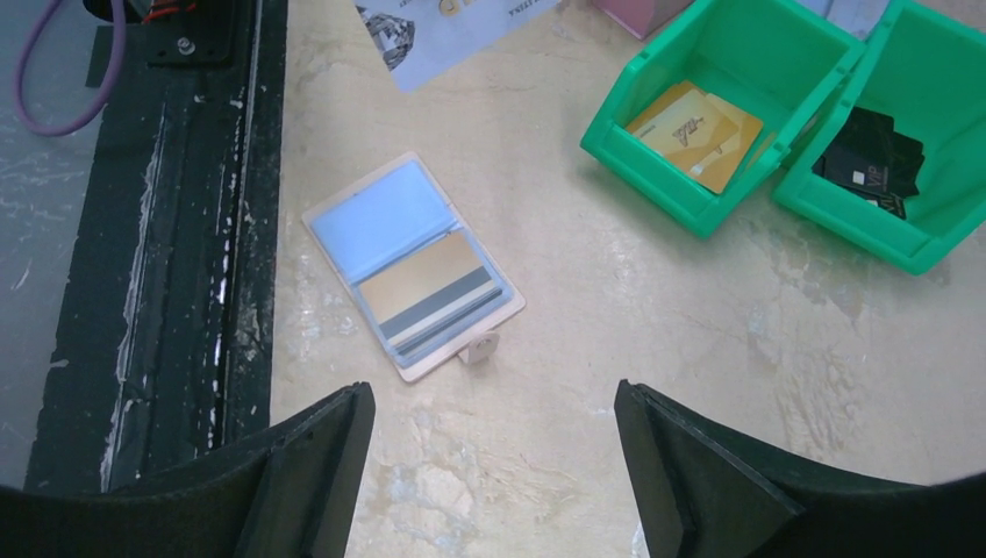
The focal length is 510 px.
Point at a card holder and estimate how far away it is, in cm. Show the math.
Position in the image: (433, 293)
Edges: (354, 301), (467, 224)
Size in pixels = sqrt((467 - 354)**2 + (301 - 224)**2) = 137 px
Physical size ~ 10.0 cm
Depth = focal length * physical size / size in pixels = 510 * 10.0 / 137 = 37.2 cm
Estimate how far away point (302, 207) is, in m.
0.398
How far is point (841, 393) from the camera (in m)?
0.362
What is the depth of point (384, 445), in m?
0.340
